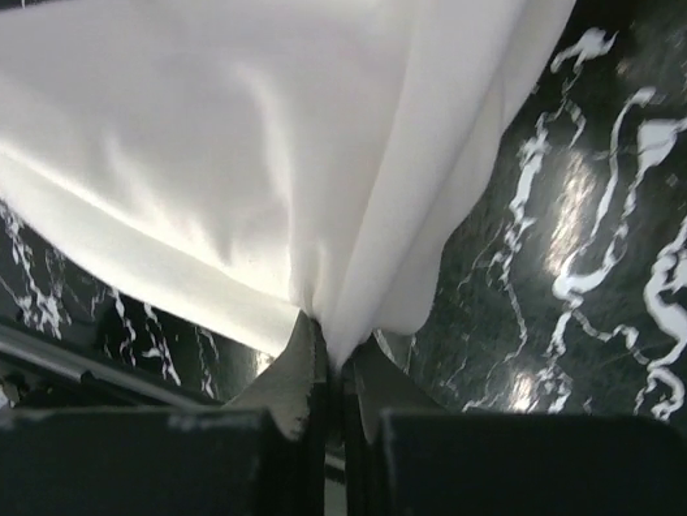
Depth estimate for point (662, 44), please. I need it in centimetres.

19.3cm

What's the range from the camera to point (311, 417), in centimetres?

7.5cm

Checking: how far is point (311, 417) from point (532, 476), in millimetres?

48mm

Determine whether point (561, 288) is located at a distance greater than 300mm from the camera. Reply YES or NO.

NO

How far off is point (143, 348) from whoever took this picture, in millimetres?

428mm

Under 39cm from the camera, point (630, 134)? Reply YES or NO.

YES

